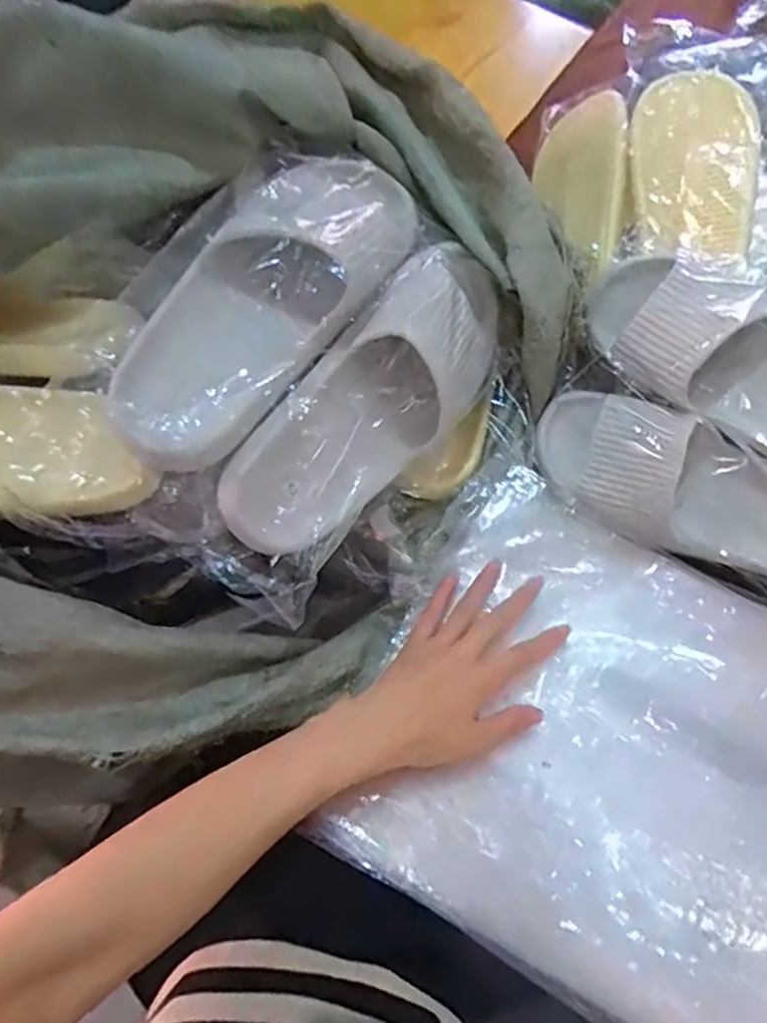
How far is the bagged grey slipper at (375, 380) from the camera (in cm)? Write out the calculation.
Edge pixels: (488, 275), (247, 547)
Physical span across the line of sight ~ 26.9 cm
Span in pixels = sqrt((488 - 247)**2 + (547 - 275)**2) = 363 px
Focal length ~ 660 px
Depth = focal length * physical span / span in pixels = 660 * 26.9 / 363 = 48.9 cm
